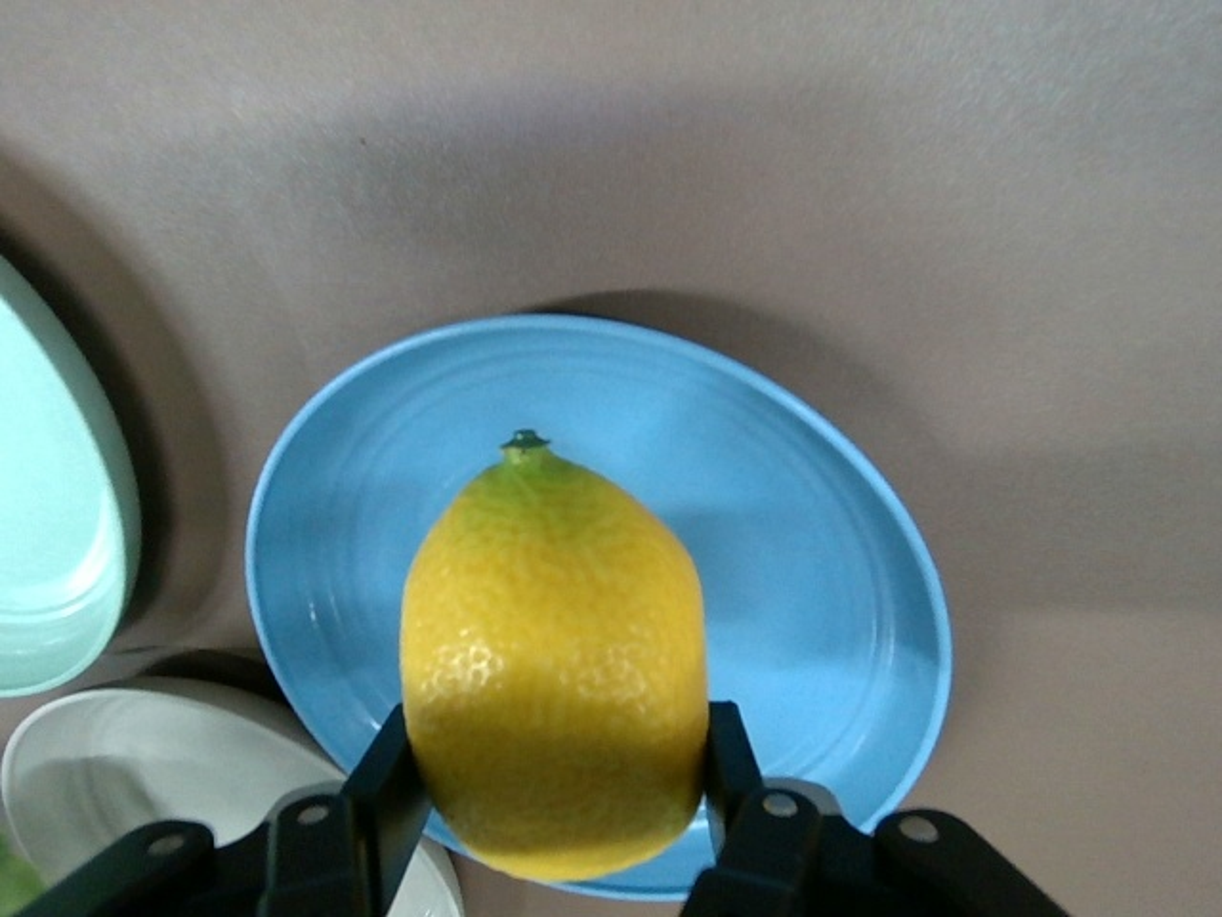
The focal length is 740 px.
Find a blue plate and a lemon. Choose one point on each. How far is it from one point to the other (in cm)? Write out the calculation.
Blue plate: pixel (802, 554), depth: about 19.4 cm
Lemon: pixel (556, 660), depth: about 11.9 cm
Gap across the image: about 5.9 cm
Depth gap = 19.4 - 11.9 = 7.5 cm
Total distance = sqrt(gap across the image^2 + depth gap^2) = sqrt(5.9^2 + 7.5^2) = 9.5 cm
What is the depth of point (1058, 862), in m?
0.237
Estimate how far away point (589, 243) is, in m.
0.187
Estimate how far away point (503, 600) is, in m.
0.121
